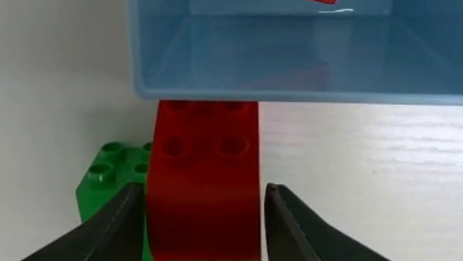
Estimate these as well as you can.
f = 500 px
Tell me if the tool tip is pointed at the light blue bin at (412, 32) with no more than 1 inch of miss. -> no
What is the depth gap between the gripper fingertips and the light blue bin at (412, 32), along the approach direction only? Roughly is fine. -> The light blue bin at (412, 32): 1 inch.
